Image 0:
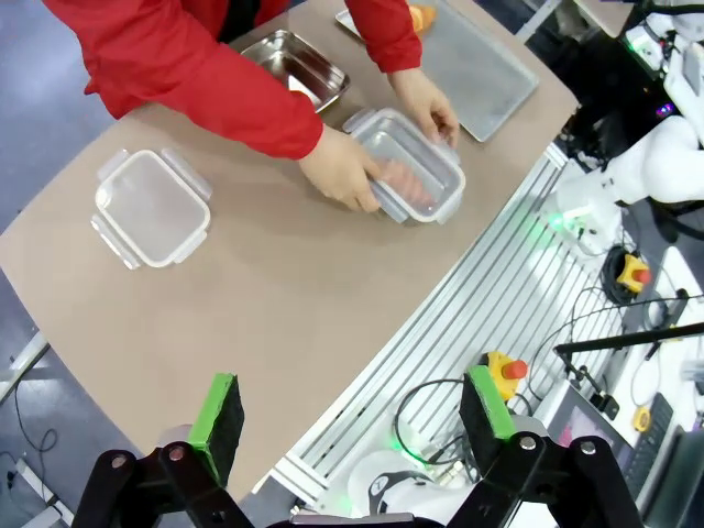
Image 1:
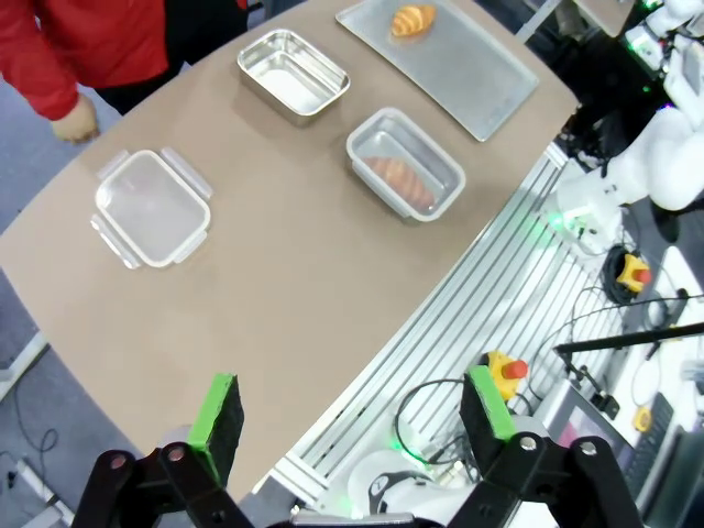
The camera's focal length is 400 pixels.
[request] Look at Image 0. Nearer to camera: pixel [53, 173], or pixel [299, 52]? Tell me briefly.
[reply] Should be pixel [299, 52].
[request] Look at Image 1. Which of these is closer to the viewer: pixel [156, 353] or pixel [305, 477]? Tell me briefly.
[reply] Pixel [156, 353] is nearer.
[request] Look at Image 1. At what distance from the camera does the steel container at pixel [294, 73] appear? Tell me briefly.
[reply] 677 mm from the camera.
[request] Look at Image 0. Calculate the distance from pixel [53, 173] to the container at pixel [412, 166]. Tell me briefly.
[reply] Roughly 1568 mm in a straight line.
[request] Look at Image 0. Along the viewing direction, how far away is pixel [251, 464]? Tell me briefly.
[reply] It's roughly 530 mm from the lens.
